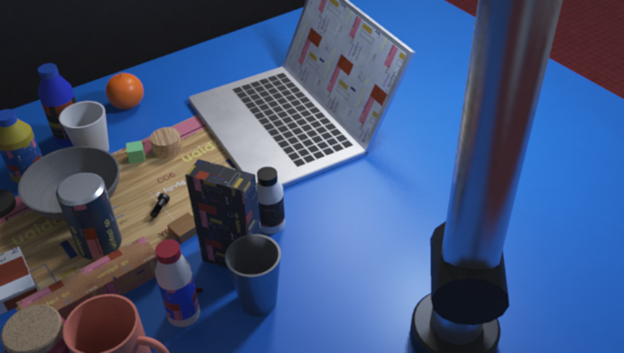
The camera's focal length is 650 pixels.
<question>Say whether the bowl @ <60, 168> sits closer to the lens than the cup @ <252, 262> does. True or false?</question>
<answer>false</answer>
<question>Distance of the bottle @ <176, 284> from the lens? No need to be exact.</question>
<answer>82 centimetres</answer>
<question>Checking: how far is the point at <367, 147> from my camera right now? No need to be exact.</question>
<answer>112 centimetres</answer>
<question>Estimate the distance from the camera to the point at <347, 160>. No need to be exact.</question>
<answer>111 centimetres</answer>
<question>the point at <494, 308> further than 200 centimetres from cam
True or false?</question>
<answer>false</answer>
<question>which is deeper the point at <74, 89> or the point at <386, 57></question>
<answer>the point at <74, 89></answer>
